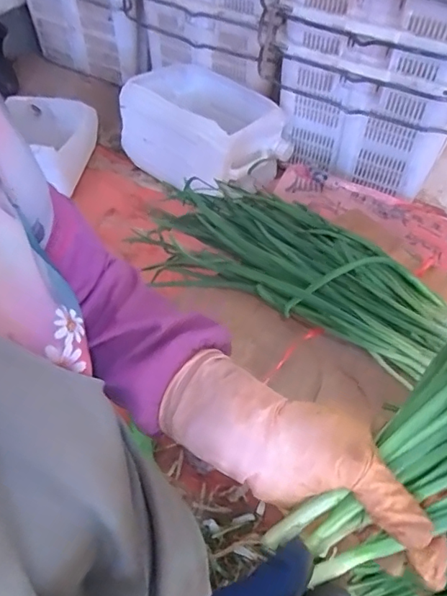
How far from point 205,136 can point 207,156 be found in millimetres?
47

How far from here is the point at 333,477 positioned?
0.265 meters

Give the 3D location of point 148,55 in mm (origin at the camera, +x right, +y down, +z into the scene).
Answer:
(-228, -741, 1554)

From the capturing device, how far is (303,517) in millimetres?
279

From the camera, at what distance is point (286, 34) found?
3.858 ft

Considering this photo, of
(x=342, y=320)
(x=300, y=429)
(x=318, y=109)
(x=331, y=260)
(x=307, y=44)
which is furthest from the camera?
(x=318, y=109)

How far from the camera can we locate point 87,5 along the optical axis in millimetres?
1508

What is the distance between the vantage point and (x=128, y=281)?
0.365m

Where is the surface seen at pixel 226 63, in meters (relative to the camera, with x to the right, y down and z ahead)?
(0.009, -0.654, 1.418)

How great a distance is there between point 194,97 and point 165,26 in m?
0.220

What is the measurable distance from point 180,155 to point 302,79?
0.349m

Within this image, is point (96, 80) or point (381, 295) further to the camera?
point (96, 80)

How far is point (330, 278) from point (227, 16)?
3.268 feet

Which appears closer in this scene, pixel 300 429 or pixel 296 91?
pixel 300 429

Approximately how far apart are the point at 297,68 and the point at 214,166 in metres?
0.305

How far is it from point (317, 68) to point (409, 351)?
2.819ft

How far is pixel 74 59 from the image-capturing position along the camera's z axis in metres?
1.752

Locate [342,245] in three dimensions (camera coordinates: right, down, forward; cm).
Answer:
(15.8, -6.9, 66.6)

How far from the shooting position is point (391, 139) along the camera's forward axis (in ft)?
4.141

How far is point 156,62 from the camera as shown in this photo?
5.116ft

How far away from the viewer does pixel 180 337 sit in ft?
1.047

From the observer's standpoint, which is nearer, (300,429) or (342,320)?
(300,429)

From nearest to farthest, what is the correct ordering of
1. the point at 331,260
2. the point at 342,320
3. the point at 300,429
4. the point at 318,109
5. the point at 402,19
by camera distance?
the point at 300,429
the point at 342,320
the point at 331,260
the point at 402,19
the point at 318,109
